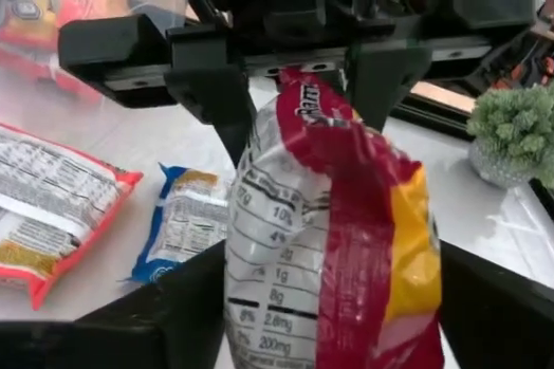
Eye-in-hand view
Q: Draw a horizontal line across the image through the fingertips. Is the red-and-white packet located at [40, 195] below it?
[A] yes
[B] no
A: [B]
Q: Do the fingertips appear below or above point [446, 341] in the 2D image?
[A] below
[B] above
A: [B]
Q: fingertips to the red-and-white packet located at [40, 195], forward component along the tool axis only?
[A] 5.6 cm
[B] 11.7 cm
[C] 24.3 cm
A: [B]
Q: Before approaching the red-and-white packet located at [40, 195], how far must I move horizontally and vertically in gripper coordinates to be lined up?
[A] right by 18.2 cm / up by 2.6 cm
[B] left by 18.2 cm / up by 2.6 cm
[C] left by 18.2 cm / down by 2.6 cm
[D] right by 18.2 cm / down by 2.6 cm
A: [C]
